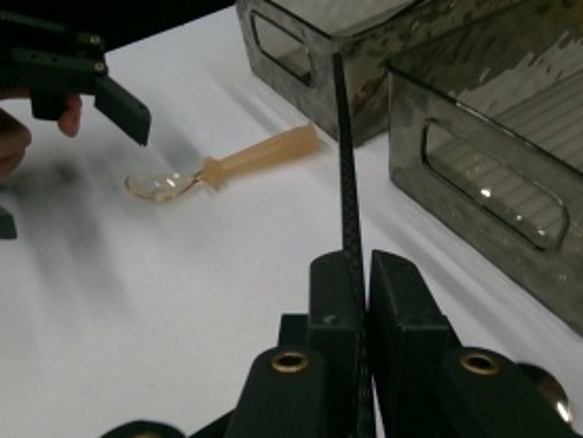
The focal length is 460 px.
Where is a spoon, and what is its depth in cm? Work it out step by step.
Pixel: (159, 187)
Opposite edges: (132, 194), (317, 140)
Size in pixels = √((317 − 132)² + (194 − 140)²) = 193 px
Physical size ≈ 13.1 cm
Distance = focal length × physical size ÷ size in pixels = 460 × 13.1 ÷ 193 = 31.2 cm
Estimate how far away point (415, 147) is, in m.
0.242
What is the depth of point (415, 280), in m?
0.088
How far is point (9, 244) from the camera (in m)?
0.299
